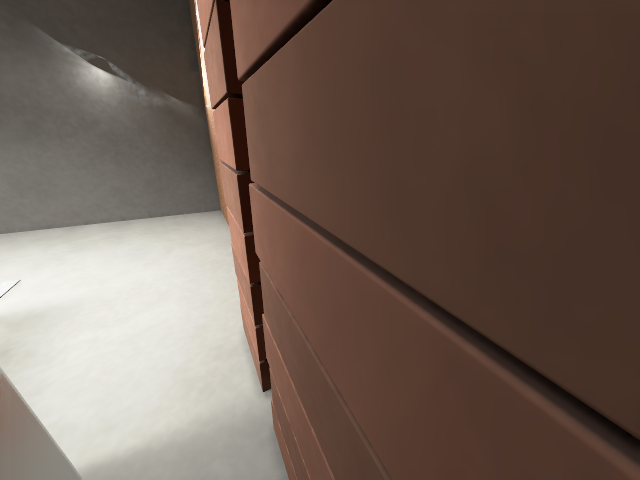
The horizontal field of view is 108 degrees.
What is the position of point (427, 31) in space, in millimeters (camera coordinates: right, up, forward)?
(56, 109, 122)

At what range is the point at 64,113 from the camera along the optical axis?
2.802 metres

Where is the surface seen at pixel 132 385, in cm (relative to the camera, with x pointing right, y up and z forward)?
(-93.7, -72.7, 117.3)

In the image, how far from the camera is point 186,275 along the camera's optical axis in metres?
2.112

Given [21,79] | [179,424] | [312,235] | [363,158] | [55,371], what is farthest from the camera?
[21,79]

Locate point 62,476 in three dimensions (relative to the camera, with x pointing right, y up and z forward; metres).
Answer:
(-0.538, -0.494, 0.491)

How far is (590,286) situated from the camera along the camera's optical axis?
0.085 meters

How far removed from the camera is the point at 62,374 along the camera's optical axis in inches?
48.08

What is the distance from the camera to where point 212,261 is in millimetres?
2358

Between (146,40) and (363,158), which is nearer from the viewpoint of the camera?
(363,158)

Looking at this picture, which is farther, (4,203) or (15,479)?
(4,203)

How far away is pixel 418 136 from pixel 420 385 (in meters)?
0.171

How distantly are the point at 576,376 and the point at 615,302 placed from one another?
3.5cm

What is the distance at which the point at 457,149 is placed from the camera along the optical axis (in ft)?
0.391

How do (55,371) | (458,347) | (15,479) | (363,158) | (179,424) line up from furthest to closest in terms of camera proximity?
(55,371) > (179,424) > (15,479) > (363,158) > (458,347)

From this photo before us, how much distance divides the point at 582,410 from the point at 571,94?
0.129 meters

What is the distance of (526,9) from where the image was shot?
3.46 inches

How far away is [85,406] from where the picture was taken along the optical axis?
42.48 inches

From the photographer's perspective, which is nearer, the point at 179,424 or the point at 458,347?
the point at 458,347

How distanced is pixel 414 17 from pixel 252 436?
1314 mm

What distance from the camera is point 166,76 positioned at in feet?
10.171

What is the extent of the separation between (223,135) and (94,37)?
3506mm

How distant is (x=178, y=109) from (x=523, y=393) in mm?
4232
